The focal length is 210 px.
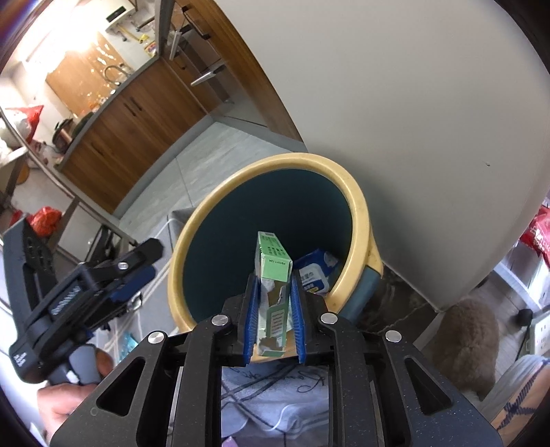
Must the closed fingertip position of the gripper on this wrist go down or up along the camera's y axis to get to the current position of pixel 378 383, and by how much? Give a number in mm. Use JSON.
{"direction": "down", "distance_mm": 21}

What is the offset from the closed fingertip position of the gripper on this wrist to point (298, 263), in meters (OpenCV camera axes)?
(0.043, 0.033, 0.277)

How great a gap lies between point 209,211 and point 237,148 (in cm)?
80.1

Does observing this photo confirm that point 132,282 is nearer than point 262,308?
No

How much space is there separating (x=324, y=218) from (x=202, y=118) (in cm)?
158.4

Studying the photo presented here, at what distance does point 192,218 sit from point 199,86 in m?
1.109

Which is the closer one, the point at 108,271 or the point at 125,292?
the point at 108,271

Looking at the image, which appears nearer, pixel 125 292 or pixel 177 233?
pixel 125 292

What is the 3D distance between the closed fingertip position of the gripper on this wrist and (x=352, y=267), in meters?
0.061

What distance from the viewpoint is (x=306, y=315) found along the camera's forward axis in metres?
0.085

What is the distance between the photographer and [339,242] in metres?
0.344

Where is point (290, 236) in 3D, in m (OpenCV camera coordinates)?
(0.027, 0.016, 0.385)

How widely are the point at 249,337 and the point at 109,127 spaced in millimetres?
1803

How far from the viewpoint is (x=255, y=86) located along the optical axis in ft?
1.658

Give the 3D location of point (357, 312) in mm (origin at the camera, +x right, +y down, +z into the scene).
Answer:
(61, 64, 141)

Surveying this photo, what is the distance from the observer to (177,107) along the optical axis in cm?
132.1

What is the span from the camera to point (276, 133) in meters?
0.698

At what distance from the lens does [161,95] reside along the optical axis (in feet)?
3.937

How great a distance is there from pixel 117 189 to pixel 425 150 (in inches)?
75.85

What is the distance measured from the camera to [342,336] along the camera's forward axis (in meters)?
0.069

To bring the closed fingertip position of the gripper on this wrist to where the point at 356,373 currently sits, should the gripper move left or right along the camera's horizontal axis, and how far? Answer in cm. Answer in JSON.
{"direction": "right", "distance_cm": 2.5}

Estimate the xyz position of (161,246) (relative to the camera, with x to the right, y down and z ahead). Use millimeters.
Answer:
(-89, 15, 148)

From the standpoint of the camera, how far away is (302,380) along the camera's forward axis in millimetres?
210

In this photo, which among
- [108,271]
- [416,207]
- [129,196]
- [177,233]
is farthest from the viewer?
[129,196]

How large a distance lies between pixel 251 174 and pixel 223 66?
520 millimetres

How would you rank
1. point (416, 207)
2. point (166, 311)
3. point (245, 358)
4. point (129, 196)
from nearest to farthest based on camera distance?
point (245, 358) < point (416, 207) < point (166, 311) < point (129, 196)

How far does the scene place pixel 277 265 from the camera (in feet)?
0.370
